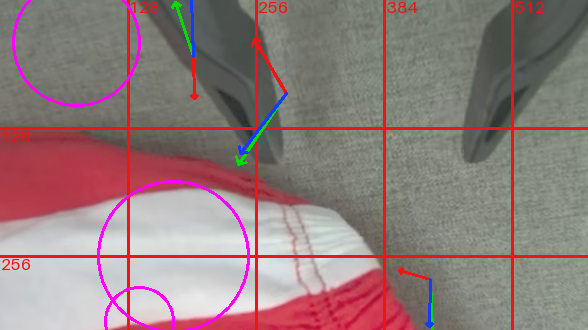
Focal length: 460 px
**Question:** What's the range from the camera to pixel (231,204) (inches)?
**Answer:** 4.0 inches

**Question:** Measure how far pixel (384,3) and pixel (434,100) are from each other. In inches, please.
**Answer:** 1.0 inches

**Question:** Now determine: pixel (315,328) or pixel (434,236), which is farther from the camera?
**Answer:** pixel (434,236)

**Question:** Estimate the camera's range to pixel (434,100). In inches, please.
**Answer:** 4.3 inches

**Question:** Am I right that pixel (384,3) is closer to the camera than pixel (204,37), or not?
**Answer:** no

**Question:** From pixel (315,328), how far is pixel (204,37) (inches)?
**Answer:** 2.4 inches

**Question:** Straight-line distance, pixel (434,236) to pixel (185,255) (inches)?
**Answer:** 2.5 inches

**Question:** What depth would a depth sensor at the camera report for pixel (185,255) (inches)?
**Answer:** 3.9 inches

